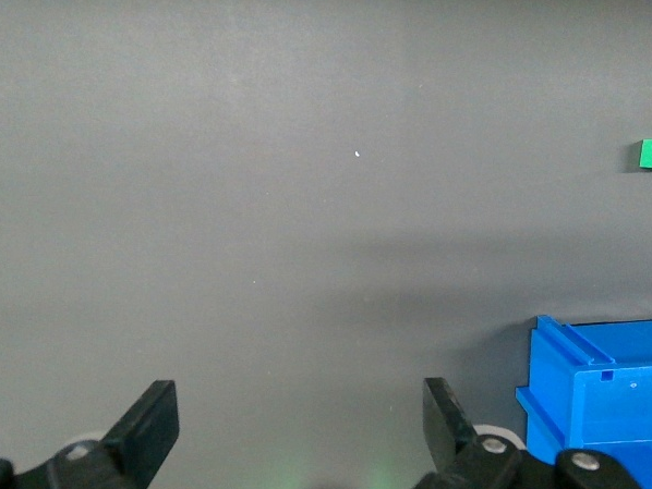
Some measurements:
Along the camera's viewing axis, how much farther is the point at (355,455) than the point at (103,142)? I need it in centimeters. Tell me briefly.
About 10.8 cm.
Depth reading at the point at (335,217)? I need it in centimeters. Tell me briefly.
Somewhere near 57.5 cm.
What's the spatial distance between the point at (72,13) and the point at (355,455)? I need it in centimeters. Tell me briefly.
Roughly 73.1 cm.
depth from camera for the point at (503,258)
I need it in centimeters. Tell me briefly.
It's about 58.6 cm away.
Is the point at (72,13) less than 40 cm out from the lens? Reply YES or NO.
NO
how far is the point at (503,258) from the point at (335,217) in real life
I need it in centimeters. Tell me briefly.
Close to 24.1 cm.
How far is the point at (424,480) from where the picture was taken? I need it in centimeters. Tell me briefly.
That's 8.6 cm.
